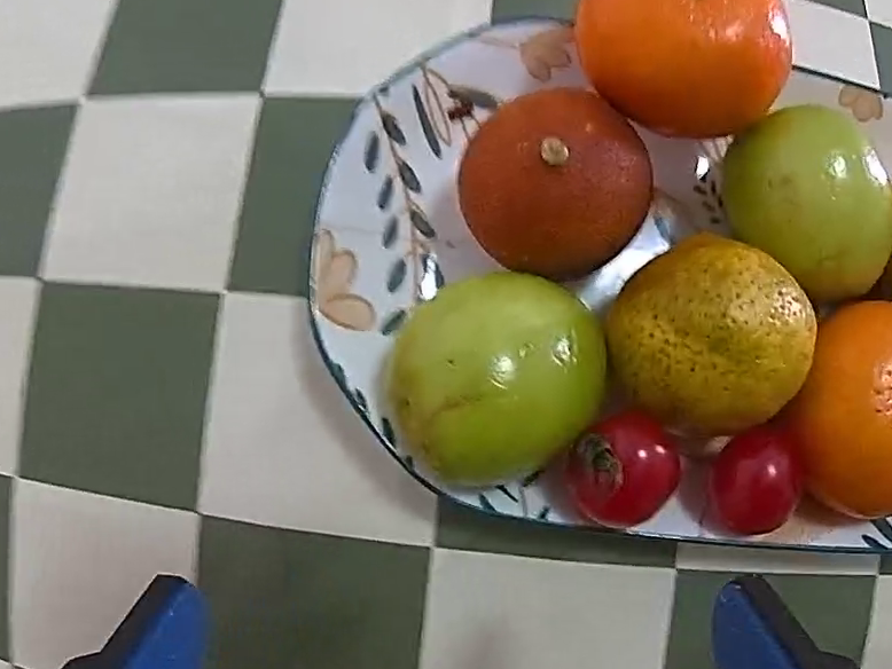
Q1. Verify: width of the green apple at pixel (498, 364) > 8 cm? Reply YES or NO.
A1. NO.

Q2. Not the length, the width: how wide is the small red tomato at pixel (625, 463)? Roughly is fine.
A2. 3 cm.

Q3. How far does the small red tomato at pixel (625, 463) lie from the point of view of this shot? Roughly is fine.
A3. 18 cm.

